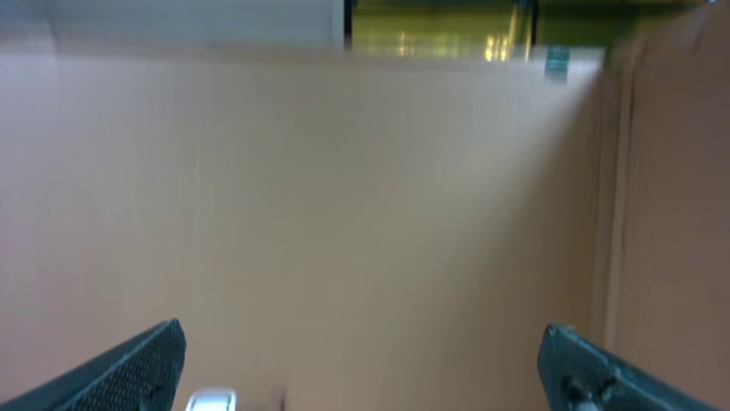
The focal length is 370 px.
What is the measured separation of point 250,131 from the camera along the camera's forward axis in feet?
2.32

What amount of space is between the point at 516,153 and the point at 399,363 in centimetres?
49.2

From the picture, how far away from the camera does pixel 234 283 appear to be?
74.4 cm

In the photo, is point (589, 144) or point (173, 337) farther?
point (589, 144)

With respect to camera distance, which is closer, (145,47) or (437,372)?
(145,47)

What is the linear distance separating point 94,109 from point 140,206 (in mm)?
199

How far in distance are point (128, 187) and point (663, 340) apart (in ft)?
3.32

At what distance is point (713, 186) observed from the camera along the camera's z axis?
0.53 metres

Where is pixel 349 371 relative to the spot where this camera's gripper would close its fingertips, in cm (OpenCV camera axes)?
(-2.5, 31.6, 68.1)

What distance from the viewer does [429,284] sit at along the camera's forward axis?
2.485 feet

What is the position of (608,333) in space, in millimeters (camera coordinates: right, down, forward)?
(507, 266, 752)

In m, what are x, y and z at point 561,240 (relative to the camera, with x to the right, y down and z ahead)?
(0.409, 0.073, 0.753)

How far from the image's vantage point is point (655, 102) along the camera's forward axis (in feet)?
2.03

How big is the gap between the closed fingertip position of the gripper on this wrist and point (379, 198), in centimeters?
64.0

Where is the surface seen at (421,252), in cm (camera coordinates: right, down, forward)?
(12.1, 9.8, 74.9)

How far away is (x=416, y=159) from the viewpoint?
72.4 centimetres

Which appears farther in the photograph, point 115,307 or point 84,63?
point 115,307

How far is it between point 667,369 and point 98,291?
1065 mm

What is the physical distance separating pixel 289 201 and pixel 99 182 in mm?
366

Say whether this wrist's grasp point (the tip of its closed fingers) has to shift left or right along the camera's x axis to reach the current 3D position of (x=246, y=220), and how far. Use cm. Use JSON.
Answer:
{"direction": "left", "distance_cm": 22.6}

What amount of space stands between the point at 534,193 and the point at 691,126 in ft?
0.85

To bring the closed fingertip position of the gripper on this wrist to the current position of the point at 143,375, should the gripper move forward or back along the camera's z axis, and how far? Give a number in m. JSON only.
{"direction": "back", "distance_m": 0.017}

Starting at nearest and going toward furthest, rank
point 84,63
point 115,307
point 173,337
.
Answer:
point 173,337
point 84,63
point 115,307

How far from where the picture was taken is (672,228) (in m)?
0.60

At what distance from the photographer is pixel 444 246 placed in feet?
2.46

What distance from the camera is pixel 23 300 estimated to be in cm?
73.5

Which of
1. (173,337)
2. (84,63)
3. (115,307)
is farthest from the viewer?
(115,307)
